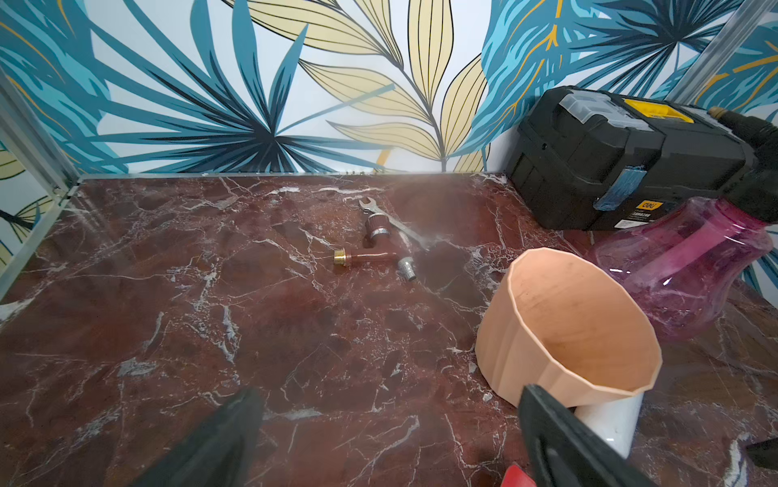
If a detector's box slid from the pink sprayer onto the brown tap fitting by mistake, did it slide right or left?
Left

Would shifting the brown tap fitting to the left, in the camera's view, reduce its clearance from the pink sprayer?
No

